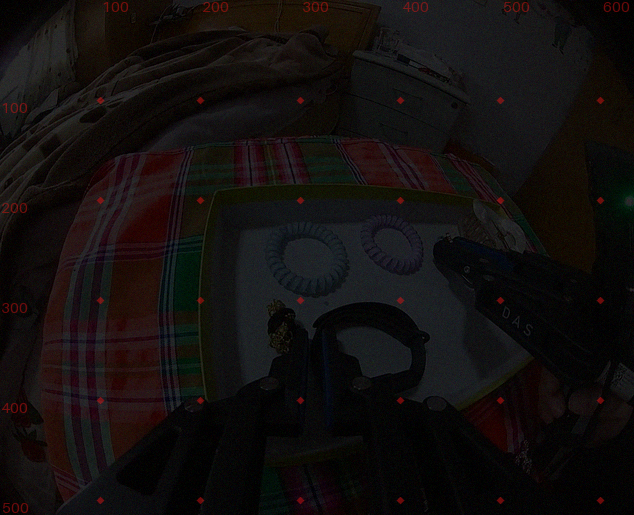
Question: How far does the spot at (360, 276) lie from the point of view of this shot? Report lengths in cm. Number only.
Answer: 15.8

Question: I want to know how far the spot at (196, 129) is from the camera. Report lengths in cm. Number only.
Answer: 30.9

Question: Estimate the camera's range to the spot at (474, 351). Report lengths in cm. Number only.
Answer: 14.2

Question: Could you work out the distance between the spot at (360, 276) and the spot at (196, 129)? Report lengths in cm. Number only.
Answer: 35.3

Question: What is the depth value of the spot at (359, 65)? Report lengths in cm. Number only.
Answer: 55.5

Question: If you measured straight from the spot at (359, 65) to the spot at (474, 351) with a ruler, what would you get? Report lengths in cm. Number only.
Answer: 82.2

